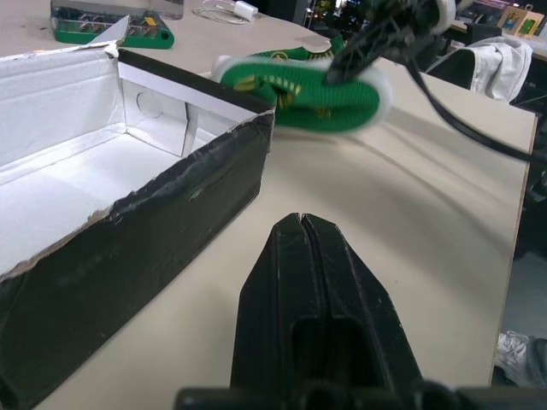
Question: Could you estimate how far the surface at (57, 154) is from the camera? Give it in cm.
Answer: 23.2 centimeters

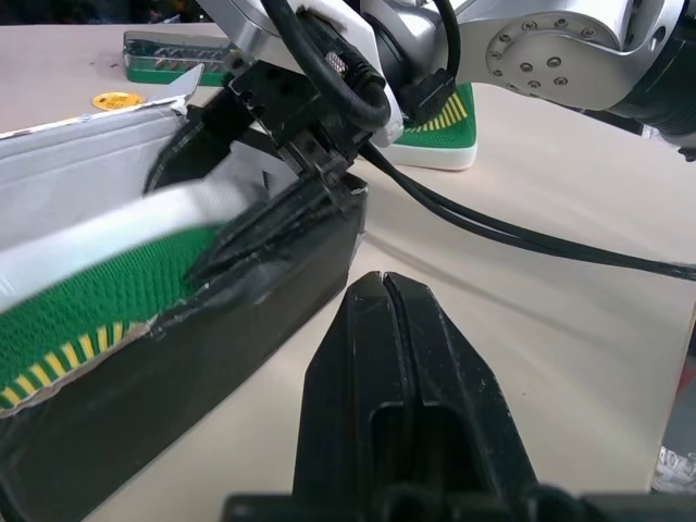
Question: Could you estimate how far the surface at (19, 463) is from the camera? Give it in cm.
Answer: 10.4 centimeters

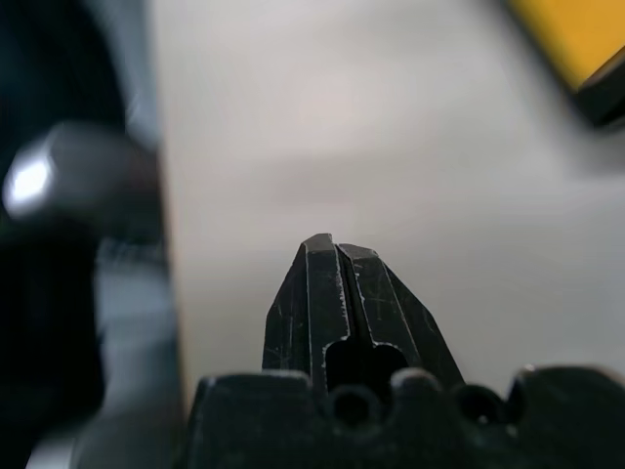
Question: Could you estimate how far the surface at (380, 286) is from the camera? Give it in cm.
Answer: 7.4 centimeters

